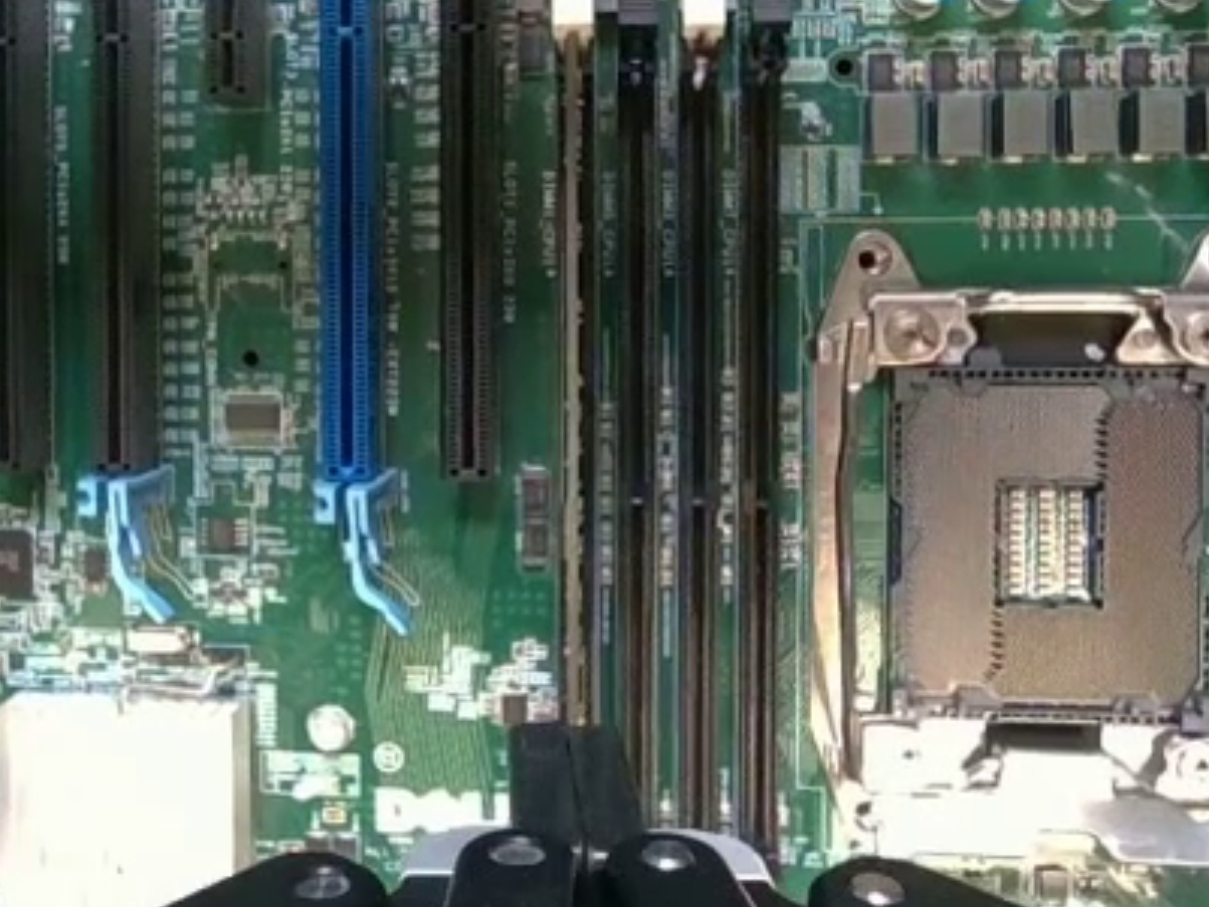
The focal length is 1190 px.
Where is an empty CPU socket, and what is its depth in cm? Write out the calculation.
Position in the image: (1038, 534)
Opposite edges: (1052, 369), (1052, 718)
Apparent size = 718 − 369 = 349 px
True size ≈ 5.8 cm
Depth = focal length × true size ÷ apparent size = 1190 × 5.8 ÷ 349 = 19.8 cm
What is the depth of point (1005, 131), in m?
0.19
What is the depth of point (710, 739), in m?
0.20
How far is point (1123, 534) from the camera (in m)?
0.20
